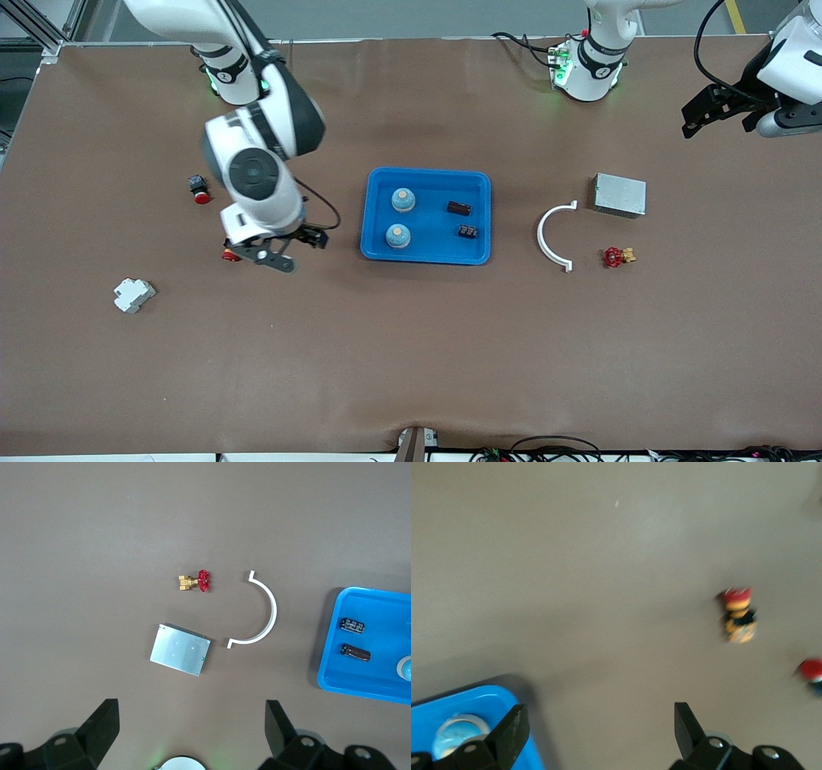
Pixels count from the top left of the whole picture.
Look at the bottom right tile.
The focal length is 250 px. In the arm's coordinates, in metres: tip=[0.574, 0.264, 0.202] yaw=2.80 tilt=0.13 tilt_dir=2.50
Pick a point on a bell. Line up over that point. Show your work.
Bell: at (454, 733)
Spot straight below the gripper: (592, 636)
Offset right in the image ≈ -0.183 m
Offset up in the image ≈ -0.113 m
Image right, in the arm's axes = (cos(yaw), sin(yaw)) = (cos(2.80), sin(2.80)) = (-0.942, 0.335)
Image up, in the arm's axes = (-sin(yaw), cos(yaw)) = (-0.335, -0.942)
Move = offset right × image right + offset up × image up = -0.183 × (-0.942, 0.335) + (-0.113) × (-0.335, -0.942) = (0.210, 0.045) m
Target = tip + move = (0.574, 0.264) + (0.210, 0.045) = (0.784, 0.309) m
Length of the move = √(0.210² + 0.045²) = 0.215 m
Lined up to begin with (within 0.02 m)? 0.215 ≥ 0.02, so no
